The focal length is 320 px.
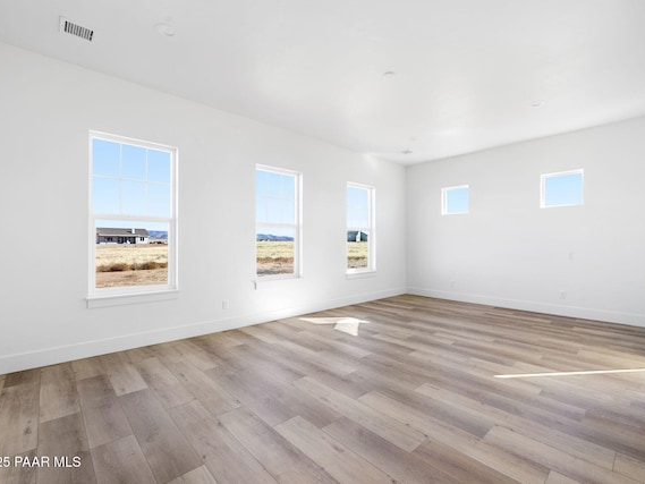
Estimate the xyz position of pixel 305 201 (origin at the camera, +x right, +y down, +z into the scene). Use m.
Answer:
(-0.28, -0.69, 5.45)

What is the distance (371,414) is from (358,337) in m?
1.83

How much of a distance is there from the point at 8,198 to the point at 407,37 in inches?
152

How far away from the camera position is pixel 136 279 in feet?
12.7

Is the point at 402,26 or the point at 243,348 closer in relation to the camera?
the point at 402,26

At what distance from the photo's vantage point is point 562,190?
5.23 meters

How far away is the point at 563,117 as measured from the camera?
443 cm

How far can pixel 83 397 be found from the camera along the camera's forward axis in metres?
2.55

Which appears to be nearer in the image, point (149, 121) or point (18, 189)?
point (18, 189)

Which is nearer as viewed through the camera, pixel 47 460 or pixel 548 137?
pixel 47 460

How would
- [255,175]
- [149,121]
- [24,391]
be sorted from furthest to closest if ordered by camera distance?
[255,175]
[149,121]
[24,391]

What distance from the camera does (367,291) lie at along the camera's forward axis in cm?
652

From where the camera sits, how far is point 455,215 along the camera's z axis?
6.61 metres

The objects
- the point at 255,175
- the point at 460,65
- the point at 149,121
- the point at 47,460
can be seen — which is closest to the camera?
the point at 47,460

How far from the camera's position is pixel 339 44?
2.92 m

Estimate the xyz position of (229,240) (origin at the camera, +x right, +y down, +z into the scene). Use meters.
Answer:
(-1.27, -0.01, 4.48)

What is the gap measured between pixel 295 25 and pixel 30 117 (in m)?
2.65

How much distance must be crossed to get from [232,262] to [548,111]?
186 inches

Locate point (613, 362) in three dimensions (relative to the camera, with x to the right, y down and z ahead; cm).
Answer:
(292, 120, 316)

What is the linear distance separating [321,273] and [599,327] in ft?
13.7

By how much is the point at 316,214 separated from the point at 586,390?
163 inches

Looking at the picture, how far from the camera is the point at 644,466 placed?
1.69 metres

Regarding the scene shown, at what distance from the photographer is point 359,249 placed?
658cm
